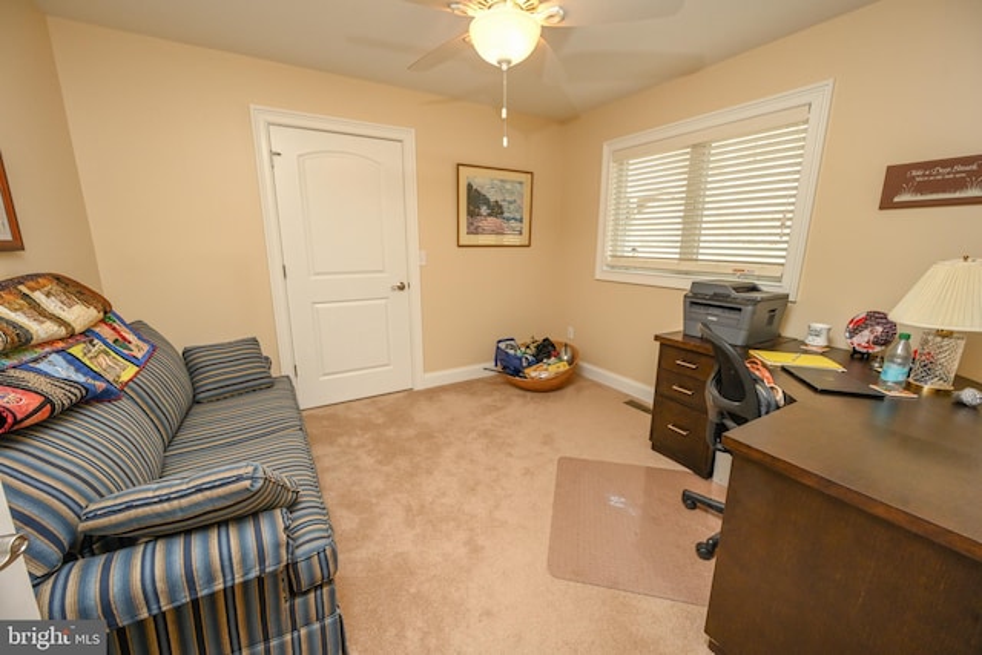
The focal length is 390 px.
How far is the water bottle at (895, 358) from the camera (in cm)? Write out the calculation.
Edge pixels: (904, 332), (891, 389)
Actual size ~ 22.0 cm
Size in the image = sqrt((904 - 891)**2 + (389 - 332)**2) = 58 px
Distance = focal length * actual size / size in the image = 390 * 22.0 / 58 = 147.9 cm
